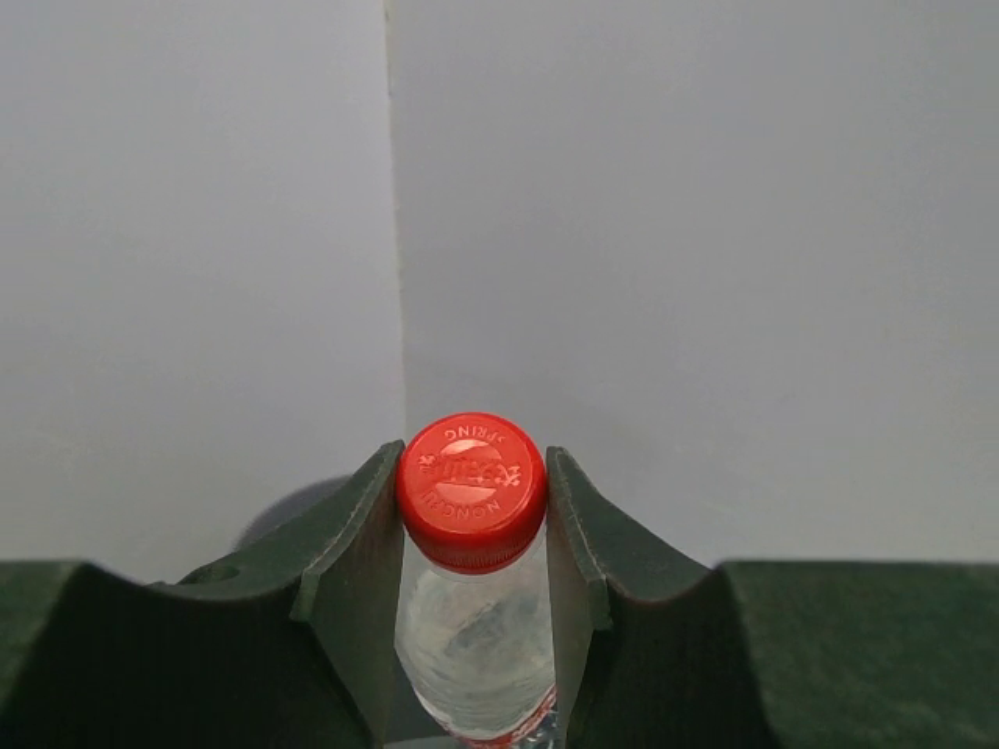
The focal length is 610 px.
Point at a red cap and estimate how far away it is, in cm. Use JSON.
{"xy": [470, 484], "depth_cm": 12.2}
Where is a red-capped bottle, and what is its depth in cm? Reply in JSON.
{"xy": [473, 628], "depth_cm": 16.4}
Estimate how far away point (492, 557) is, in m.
0.126
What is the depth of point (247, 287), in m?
0.424
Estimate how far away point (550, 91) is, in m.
0.417
